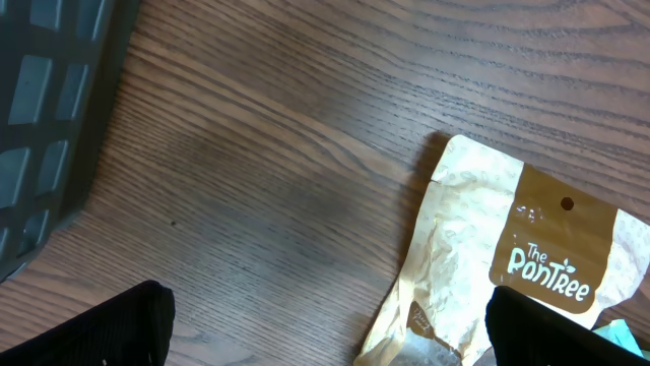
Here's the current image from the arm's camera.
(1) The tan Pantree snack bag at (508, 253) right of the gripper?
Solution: yes
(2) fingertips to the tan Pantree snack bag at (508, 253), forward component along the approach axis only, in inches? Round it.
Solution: 3 in
